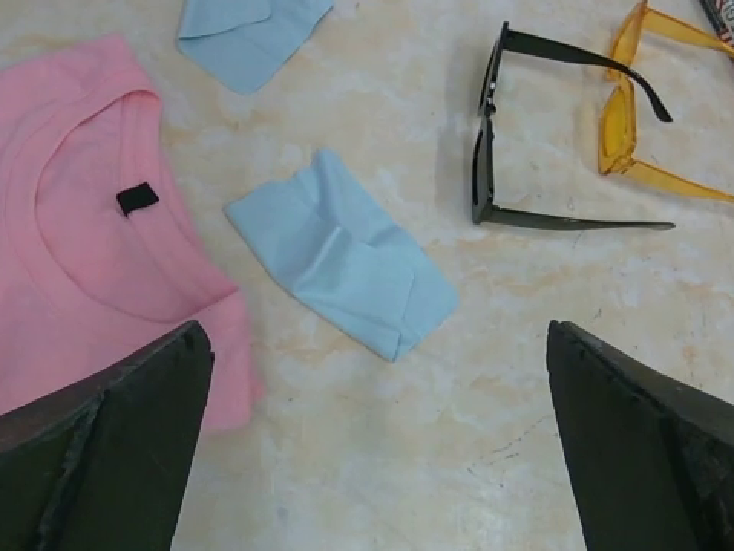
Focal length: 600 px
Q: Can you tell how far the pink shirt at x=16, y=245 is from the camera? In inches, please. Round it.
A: 13 inches
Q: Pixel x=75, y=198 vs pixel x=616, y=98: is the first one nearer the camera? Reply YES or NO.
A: YES
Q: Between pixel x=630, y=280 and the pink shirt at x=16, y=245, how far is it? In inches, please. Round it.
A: 15 inches
